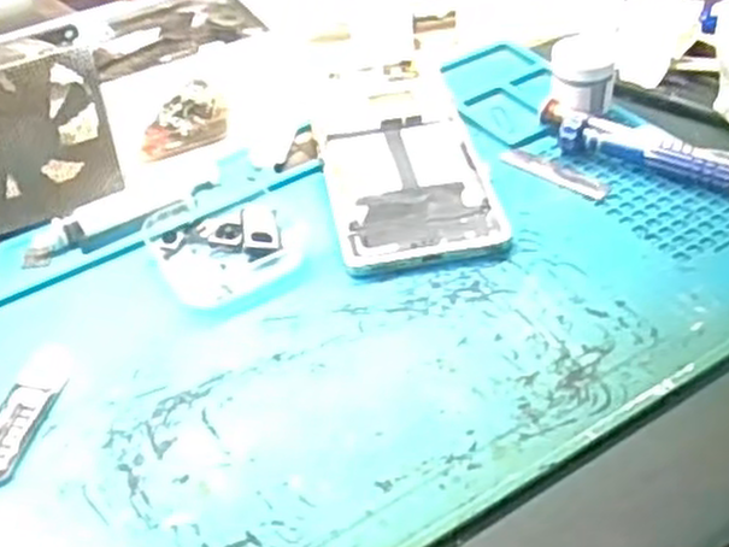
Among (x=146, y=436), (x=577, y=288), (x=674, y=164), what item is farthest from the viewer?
(x=674, y=164)

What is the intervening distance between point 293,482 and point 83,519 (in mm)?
75

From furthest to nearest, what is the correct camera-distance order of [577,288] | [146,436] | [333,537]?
[577,288] > [146,436] > [333,537]

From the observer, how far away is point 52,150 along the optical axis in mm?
438

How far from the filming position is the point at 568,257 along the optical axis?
0.41 meters

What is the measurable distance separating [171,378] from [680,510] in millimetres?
196

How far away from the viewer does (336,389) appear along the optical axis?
14.41 inches

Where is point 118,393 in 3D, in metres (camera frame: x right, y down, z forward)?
(-0.098, 0.048, 0.372)

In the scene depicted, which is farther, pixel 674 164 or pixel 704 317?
pixel 674 164

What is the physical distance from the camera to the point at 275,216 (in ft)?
1.44

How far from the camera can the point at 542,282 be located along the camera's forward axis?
40.3 centimetres

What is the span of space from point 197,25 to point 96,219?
0.724ft

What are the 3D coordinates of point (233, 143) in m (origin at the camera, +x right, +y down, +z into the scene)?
(-0.070, -0.069, 0.498)

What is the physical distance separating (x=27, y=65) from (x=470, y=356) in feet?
0.76

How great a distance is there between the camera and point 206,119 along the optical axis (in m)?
0.51

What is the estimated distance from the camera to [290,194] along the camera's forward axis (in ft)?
1.48

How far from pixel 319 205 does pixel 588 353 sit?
5.73 inches

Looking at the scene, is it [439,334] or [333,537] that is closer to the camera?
[333,537]

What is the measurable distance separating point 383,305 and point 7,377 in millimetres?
157

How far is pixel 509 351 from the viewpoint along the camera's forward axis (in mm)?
376

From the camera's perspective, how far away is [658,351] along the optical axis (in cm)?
36.8

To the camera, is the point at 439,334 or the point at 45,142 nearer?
the point at 439,334

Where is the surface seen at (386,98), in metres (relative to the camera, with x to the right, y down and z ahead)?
(0.012, -0.095, 0.510)
